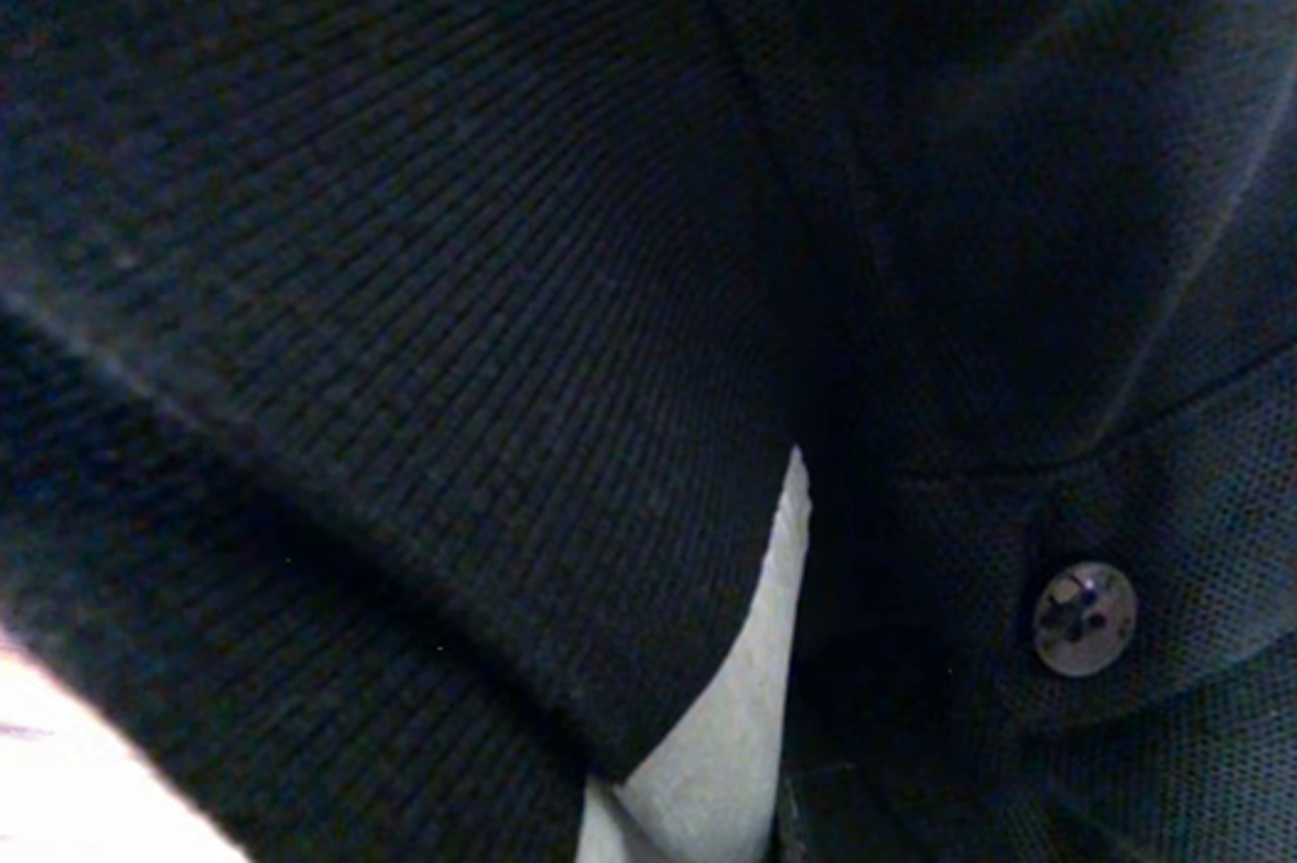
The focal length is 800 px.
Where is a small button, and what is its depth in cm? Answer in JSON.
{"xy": [1084, 621], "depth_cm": 9.3}
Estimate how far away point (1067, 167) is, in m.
0.081
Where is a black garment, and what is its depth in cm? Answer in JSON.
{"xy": [413, 270], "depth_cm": 5.8}
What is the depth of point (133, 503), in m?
0.048
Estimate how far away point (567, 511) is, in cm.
6.4
